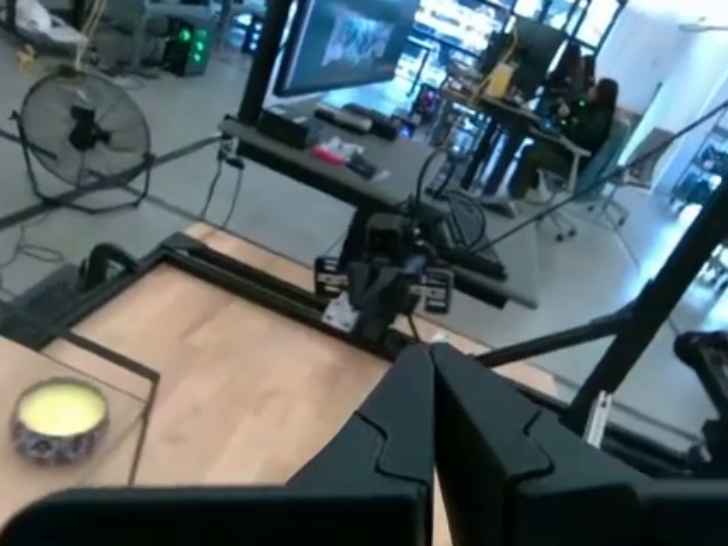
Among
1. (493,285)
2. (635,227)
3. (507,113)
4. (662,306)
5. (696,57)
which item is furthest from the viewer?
(635,227)

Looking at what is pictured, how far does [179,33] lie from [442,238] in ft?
15.839

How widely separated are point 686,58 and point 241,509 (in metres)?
5.367

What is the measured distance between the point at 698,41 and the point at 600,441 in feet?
15.376

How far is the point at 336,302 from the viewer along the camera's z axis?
0.959 m

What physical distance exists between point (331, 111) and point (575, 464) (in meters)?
1.524

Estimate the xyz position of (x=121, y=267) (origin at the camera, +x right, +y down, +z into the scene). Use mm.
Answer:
(-371, -9, 849)

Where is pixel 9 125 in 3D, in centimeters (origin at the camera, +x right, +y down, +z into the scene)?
(-186.6, -77.6, 289.4)

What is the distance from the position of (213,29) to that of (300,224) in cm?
289.4

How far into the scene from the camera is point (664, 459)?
0.916m

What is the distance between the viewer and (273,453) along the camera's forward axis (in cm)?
66.1

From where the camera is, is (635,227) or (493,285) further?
(635,227)

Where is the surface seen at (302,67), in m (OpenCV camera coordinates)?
(-0.128, -0.428, 1.145)

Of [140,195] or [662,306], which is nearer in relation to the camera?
[662,306]

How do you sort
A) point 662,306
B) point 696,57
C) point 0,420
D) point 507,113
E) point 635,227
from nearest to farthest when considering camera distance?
point 0,420 → point 662,306 → point 507,113 → point 696,57 → point 635,227

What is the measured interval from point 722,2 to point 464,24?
2.042 m

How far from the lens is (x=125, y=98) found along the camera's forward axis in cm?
254.5

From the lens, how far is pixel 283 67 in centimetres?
110.5

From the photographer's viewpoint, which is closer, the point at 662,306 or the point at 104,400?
the point at 104,400

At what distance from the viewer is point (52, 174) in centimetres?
263.3

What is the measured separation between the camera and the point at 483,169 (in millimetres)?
3824

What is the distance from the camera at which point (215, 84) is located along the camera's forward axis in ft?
16.574

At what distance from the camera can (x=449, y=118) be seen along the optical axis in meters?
3.829
